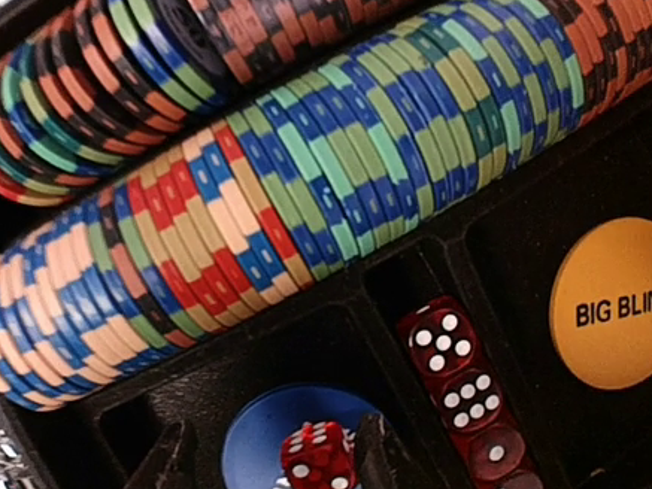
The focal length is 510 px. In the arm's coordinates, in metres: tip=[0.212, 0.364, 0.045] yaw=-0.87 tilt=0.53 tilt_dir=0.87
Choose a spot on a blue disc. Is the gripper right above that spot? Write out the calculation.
Blue disc: at (255, 480)
Where the gripper would land: (286, 398)
Offset right in the image ≈ -0.009 m
Offset up in the image ≈ -0.025 m
Image right, in the arm's axes = (cos(yaw), sin(yaw)) = (cos(-0.87), sin(-0.87)) = (0.645, -0.764)
Image up, in the arm's axes = (-sin(yaw), cos(yaw)) = (0.764, 0.645)
Move = offset right × image right + offset up × image up = -0.009 × (0.645, -0.764) + (-0.025) × (0.764, 0.645) = (-0.025, -0.009) m
Target = tip + move = (0.212, 0.364) + (-0.025, -0.009) = (0.187, 0.355) m
Distance to move = √((-0.025)² + (-0.009)²) = 0.027 m
Lined up (within 0.02 m)? 0.027 ≥ 0.02, so no
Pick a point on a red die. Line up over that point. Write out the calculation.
Red die: at (318, 465)
Where the gripper would land: (286, 398)
Offset right in the image ≈ 0.008 m
Offset up in the image ≈ -0.012 m
Image right, in the arm's axes = (cos(yaw), sin(yaw)) = (cos(-0.87), sin(-0.87)) = (0.645, -0.764)
Image up, in the arm's axes = (-sin(yaw), cos(yaw)) = (0.764, 0.645)
Move = offset right × image right + offset up × image up = 0.008 × (0.645, -0.764) + (-0.012) × (0.764, 0.645) = (-0.004, -0.014) m
Target = tip + move = (0.212, 0.364) + (-0.004, -0.014) = (0.208, 0.350) m
Distance to move = √((-0.004)² + (-0.014)²) = 0.015 m
Lined up already (within 0.02 m)? 0.015 < 0.02, so yes
